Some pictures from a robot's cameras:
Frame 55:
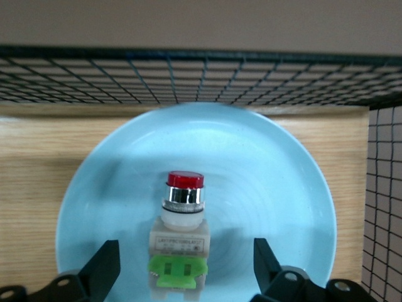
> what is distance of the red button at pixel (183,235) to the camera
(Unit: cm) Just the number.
15.1
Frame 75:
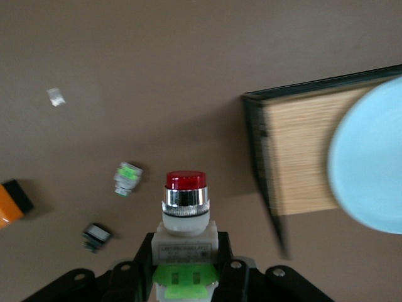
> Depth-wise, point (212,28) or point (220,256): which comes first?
point (220,256)
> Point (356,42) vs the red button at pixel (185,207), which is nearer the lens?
red button at pixel (185,207)
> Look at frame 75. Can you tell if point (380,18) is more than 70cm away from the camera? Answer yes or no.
no
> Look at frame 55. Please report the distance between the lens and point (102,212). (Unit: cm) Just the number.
16.7
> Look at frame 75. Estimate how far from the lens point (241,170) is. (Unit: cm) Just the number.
46.7
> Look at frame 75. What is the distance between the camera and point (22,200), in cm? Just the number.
51.1
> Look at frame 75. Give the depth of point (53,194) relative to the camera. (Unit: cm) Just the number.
51.9
